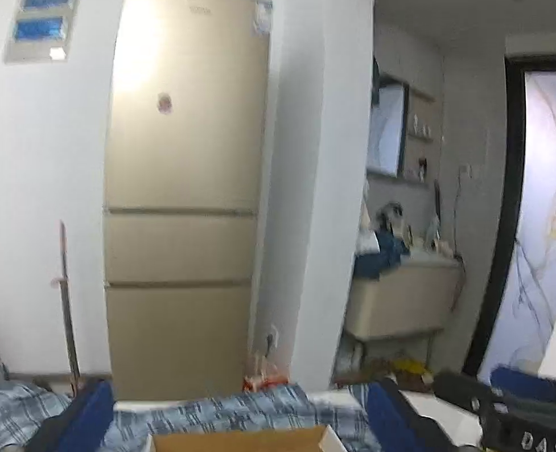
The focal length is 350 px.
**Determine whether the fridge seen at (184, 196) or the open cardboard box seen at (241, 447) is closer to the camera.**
open cardboard box

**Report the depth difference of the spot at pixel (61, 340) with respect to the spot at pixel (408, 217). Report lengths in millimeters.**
-739

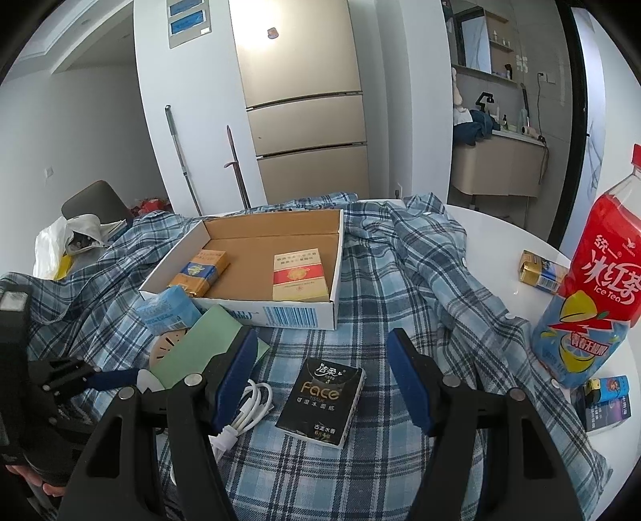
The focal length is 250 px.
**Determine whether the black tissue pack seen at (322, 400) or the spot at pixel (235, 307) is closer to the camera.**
black tissue pack seen at (322, 400)

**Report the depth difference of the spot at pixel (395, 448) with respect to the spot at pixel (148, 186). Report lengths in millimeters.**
-2518

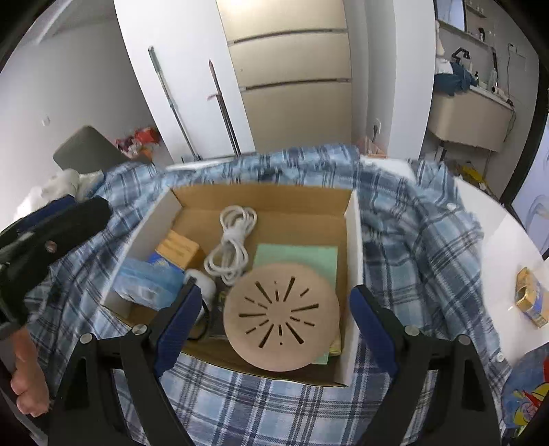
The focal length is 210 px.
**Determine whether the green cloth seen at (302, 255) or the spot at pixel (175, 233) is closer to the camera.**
green cloth seen at (302, 255)

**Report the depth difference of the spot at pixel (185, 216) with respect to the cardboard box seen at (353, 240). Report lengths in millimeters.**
96

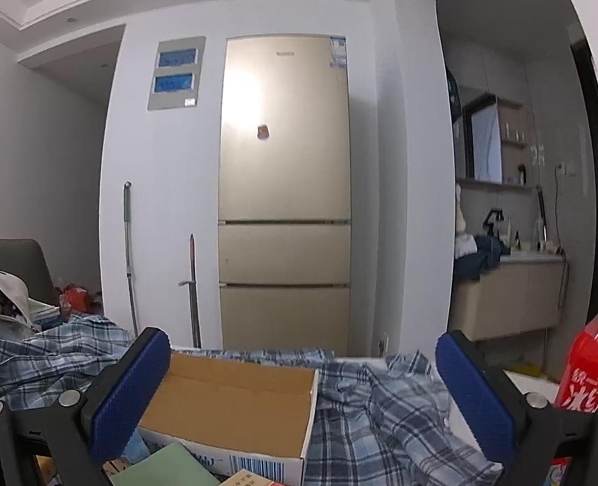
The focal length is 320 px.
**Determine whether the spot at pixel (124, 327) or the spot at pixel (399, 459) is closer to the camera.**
spot at pixel (399, 459)

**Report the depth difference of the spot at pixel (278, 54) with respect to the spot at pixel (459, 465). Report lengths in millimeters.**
964

